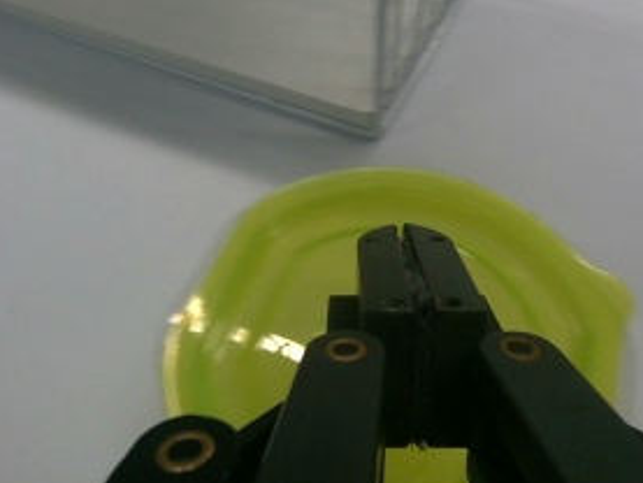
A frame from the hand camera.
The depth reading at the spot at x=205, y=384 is 183 mm.
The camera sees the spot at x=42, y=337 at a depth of 197 mm.
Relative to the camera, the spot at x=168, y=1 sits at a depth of 281 mm.
